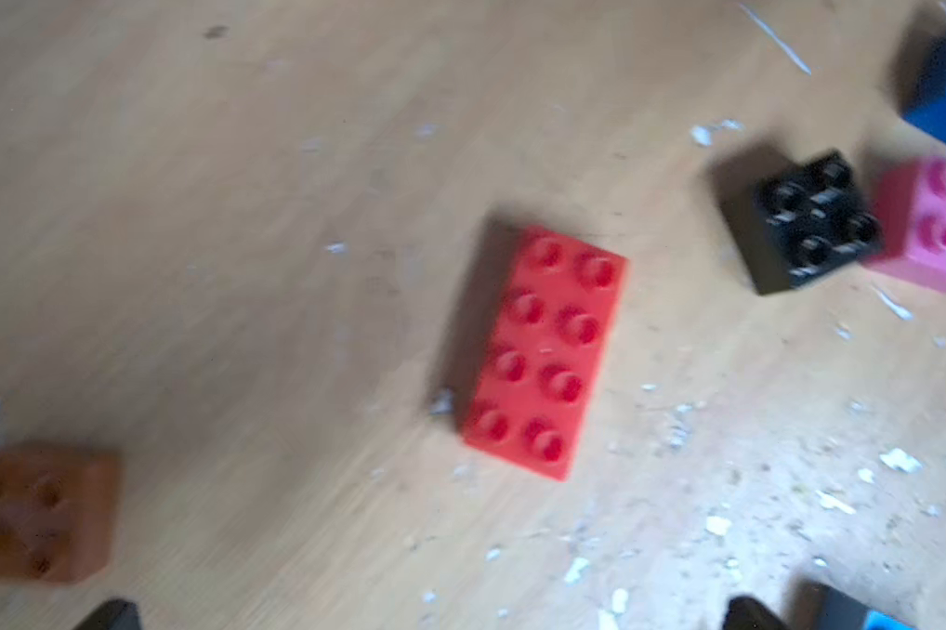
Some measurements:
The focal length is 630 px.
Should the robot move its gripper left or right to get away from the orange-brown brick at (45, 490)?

Right.

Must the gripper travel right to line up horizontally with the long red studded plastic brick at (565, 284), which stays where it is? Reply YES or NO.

YES.

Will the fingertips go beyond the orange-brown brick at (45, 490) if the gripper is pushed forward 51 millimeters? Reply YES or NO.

NO.

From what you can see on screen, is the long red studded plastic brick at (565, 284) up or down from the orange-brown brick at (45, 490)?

Up.

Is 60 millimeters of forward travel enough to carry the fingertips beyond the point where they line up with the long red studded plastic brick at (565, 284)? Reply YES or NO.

NO.

